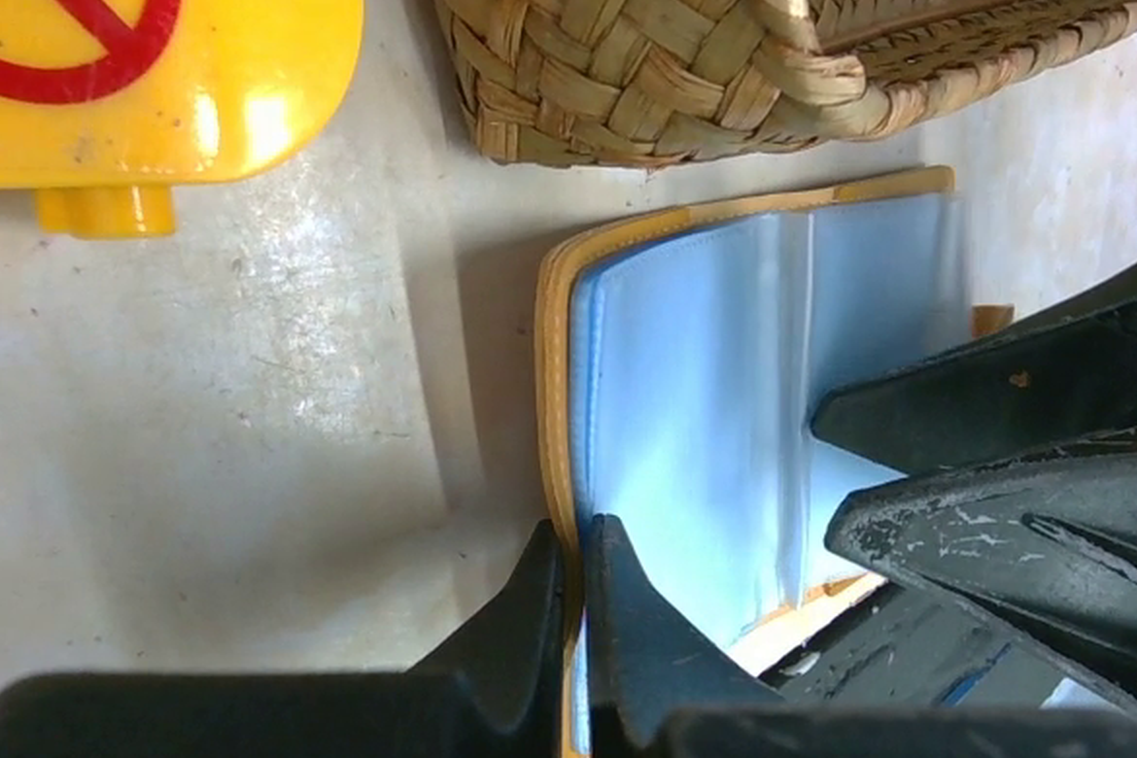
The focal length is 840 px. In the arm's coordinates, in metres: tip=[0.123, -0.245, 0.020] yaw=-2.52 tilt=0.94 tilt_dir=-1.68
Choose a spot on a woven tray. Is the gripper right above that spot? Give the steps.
Woven tray: at (632, 63)
Where the gripper would land: (541, 521)
Offset right in the image ~ -0.021 m (as if seen from straight overhead; perspective puts the point's pixel right of the landing spot)
Offset up in the image ~ 0.072 m
Image right, in the arm's axes = (cos(yaw), sin(yaw)) = (cos(-2.52), sin(-2.52)) = (-0.813, -0.582)
Image up, in the arm's axes = (-sin(yaw), cos(yaw)) = (0.582, -0.813)
Move = offset right * image right + offset up * image up = -0.021 * (-0.813, -0.582) + 0.072 * (0.582, -0.813) = (0.059, -0.046) m
Target = tip + move = (0.123, -0.245) + (0.059, -0.046) = (0.182, -0.291) m
Length of the move = sqrt(0.059**2 + (-0.046)**2) = 0.075 m
Lined up (within 0.02 m)? 0.075 >= 0.02, so no
